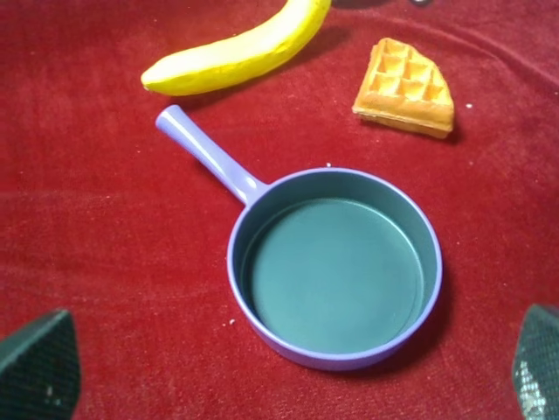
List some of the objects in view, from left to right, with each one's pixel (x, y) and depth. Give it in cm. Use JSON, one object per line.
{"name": "yellow toy banana", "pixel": [258, 51], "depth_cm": 47.7}
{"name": "purple toy frying pan", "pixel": [334, 269], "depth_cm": 38.7}
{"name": "orange toy waffle", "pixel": [402, 88], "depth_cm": 44.2}

